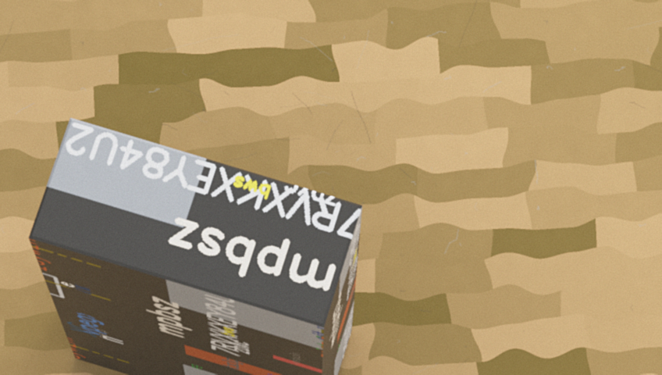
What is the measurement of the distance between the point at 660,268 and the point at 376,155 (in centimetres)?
10.7

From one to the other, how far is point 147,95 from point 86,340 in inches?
4.20

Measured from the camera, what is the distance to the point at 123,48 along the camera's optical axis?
97.1 centimetres

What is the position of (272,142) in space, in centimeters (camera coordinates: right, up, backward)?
(-2.1, 1.6, -96.3)

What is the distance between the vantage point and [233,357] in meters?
0.85

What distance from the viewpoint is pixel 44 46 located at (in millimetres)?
971

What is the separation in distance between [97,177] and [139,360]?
5.48 inches

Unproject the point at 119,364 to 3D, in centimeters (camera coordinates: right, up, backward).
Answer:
(-7.2, -6.0, -92.6)

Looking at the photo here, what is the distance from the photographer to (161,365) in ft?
2.96

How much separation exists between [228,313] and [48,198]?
0.06 meters

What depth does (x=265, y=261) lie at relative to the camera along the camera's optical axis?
0.78 metres

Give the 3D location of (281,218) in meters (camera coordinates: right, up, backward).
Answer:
(-0.014, -0.009, -0.779)

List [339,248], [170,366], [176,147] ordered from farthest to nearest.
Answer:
[176,147] → [170,366] → [339,248]

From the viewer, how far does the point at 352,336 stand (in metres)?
0.94

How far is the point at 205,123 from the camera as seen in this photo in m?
0.96

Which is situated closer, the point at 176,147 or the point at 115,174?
the point at 115,174

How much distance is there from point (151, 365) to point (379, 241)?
0.10m

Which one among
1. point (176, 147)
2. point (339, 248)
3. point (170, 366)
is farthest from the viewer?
point (176, 147)

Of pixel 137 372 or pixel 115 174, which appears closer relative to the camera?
pixel 115 174

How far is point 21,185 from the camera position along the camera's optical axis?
95.8cm

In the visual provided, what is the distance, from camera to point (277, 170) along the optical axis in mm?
960

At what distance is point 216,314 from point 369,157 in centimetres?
17.6
